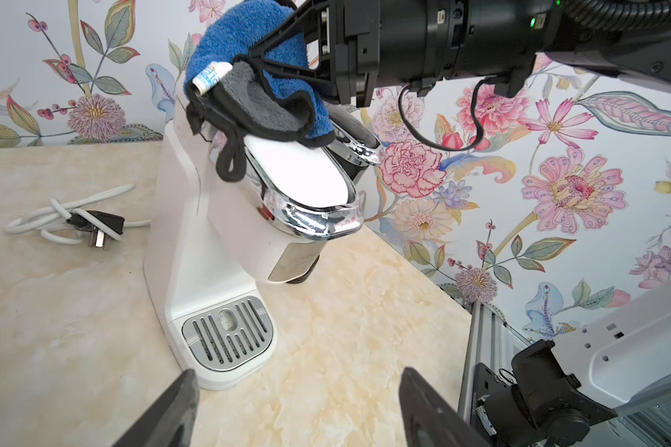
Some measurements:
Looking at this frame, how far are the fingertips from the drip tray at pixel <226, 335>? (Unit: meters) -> 0.234 meters
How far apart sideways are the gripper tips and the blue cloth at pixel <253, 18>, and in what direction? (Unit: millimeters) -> left: 36 millimeters
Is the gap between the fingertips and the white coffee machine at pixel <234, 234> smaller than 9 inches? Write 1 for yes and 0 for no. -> 1
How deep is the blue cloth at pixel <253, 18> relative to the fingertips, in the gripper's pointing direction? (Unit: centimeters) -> 18.3 centimeters
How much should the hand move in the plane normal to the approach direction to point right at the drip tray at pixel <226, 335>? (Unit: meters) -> left: 0.085 meters, down: 0.147 meters
